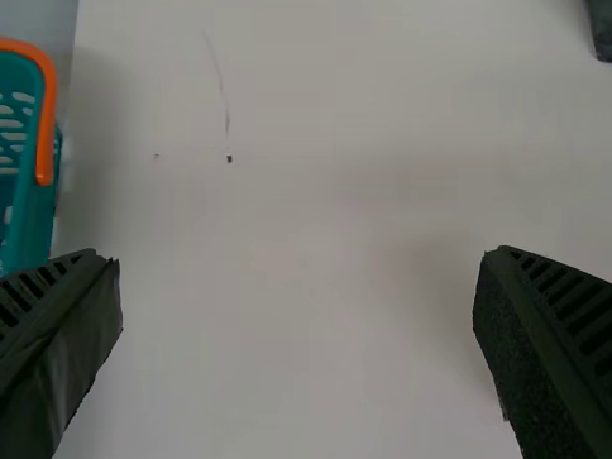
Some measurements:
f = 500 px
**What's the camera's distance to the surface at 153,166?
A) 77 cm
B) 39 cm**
B)

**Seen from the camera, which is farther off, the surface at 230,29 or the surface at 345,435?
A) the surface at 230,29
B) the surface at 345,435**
A)

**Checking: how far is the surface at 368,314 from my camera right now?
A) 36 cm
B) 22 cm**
A)

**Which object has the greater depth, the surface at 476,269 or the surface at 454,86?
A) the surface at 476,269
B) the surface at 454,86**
B)

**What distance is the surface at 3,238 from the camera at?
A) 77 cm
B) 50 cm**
B)

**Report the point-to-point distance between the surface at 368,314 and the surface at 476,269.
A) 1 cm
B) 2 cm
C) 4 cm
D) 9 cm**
D)

